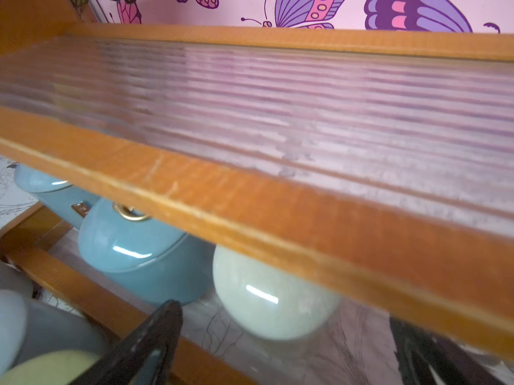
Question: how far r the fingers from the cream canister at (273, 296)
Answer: 8 mm

